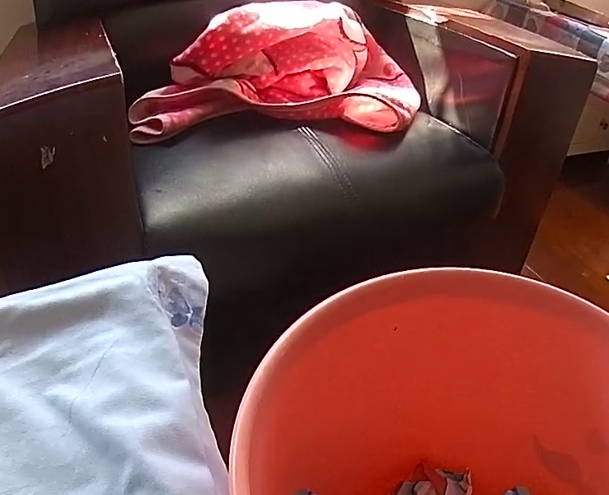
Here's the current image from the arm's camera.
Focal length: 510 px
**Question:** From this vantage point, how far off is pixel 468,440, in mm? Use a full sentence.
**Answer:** From the viewpoint of this photo, pixel 468,440 is 306 mm away.

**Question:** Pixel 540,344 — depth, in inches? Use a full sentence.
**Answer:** The z-distance from the camera to pixel 540,344 is 10.1 in.

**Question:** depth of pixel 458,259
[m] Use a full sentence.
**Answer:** The depth of pixel 458,259 is 0.838 m.

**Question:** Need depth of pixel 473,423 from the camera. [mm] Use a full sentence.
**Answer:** Relative to the camera, pixel 473,423 sits at a depth of 298 mm.

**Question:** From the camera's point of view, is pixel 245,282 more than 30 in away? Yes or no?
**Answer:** no

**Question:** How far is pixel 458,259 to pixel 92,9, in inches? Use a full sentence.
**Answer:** The real-world distance between pixel 458,259 and pixel 92,9 is approximately 32.9 in.

